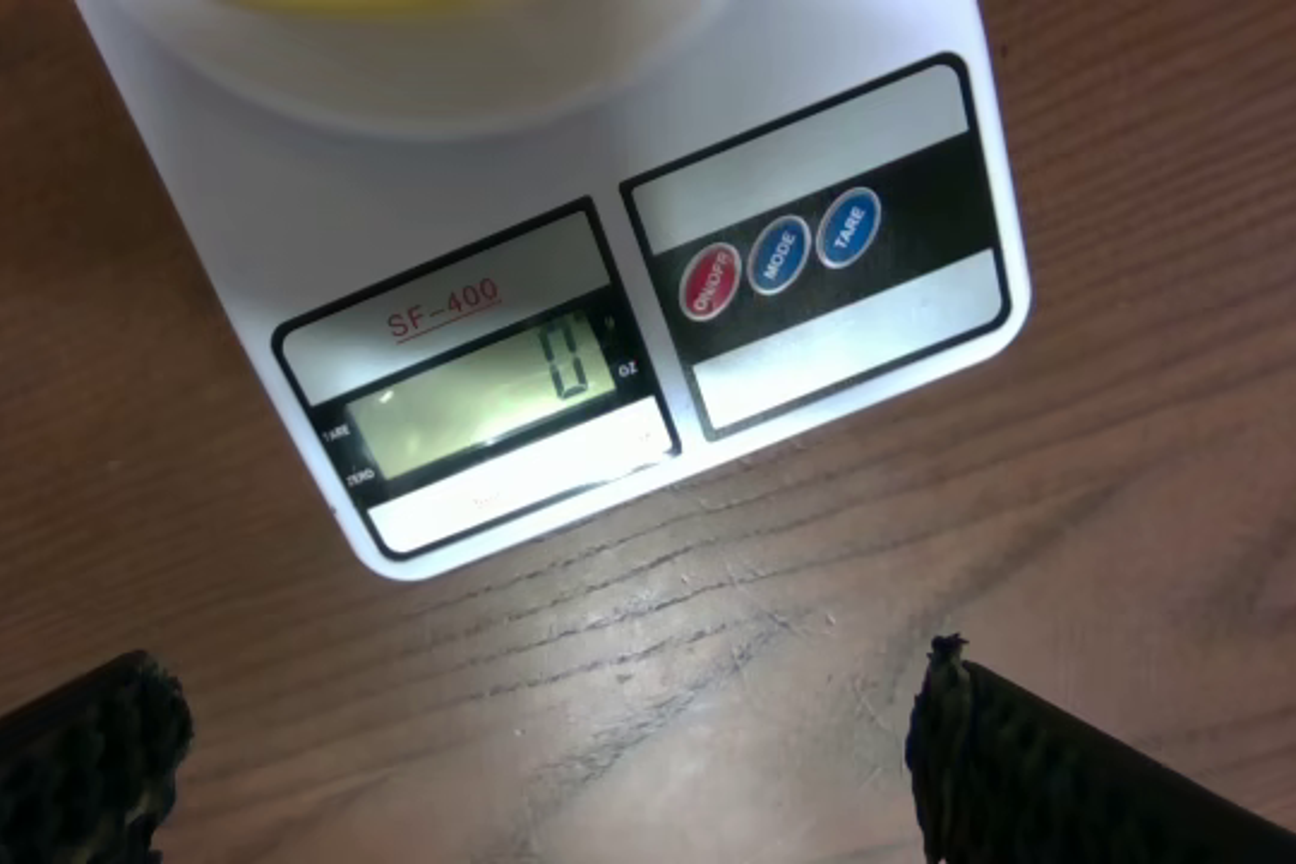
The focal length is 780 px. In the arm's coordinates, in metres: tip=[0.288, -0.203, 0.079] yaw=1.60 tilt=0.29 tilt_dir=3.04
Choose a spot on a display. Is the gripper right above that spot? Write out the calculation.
Display: pixel (538, 373)
Where the gripper would land: (534, 531)
Gap right in the image: about 0.001 m
Gap up in the image: about 0.034 m
Image right, in the arm's axes = (cos(yaw), sin(yaw)) = (cos(1.60), sin(1.60)) = (-0.029, 1.000)
Image up, in the arm's axes = (-sin(yaw), cos(yaw)) = (-1.000, -0.029)
Move = gap right * image right + gap up * image up = 0.001 * (-0.029, 1.000) + 0.034 * (-1.000, -0.029) = (-0.034, 0.000) m
Target = tip + move = (0.288, -0.203) + (-0.034, 0.000) = (0.254, -0.203) m
Length of the move = sqrt((-0.034)^2 + 0.000^2) = 0.034 m
Lined up (within 0.02 m)? 0.034 >= 0.02, so no
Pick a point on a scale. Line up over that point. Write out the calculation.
Scale: pixel (577, 279)
Where the gripper would land: (534, 531)
Gap right in the image: about 0.009 m
Gap up in the image: about 0.053 m
Image right, in the arm's axes = (cos(yaw), sin(yaw)) = (cos(1.60), sin(1.60)) = (-0.029, 1.000)
Image up, in the arm's axes = (-sin(yaw), cos(yaw)) = (-1.000, -0.029)
Move = gap right * image right + gap up * image up = 0.009 * (-0.029, 1.000) + 0.053 * (-1.000, -0.029) = (-0.053, 0.007) m
Target = tip + move = (0.288, -0.203) + (-0.053, 0.007) = (0.235, -0.196) m
Length of the move = sqrt((-0.053)^2 + 0.007^2) = 0.053 m
Lined up before moving (within 0.02 m)? 0.053 >= 0.02, so no
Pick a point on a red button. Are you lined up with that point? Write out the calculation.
Red button: pixel (709, 279)
Where the gripper would land: (534, 531)
Gap right in the image: about 0.035 m
Gap up in the image: about 0.053 m
Image right, in the arm's axes = (cos(yaw), sin(yaw)) = (cos(1.60), sin(1.60)) = (-0.029, 1.000)
Image up, in the arm's axes = (-sin(yaw), cos(yaw)) = (-1.000, -0.029)
Move = gap right * image right + gap up * image up = 0.035 * (-0.029, 1.000) + 0.053 * (-1.000, -0.029) = (-0.054, 0.033) m
Target = tip + move = (0.288, -0.203) + (-0.054, 0.033) = (0.234, -0.170) m
Length of the move = sqrt((-0.054)^2 + 0.033^2) = 0.063 m
Lined up (within 0.02 m)? 0.063 >= 0.02, so no
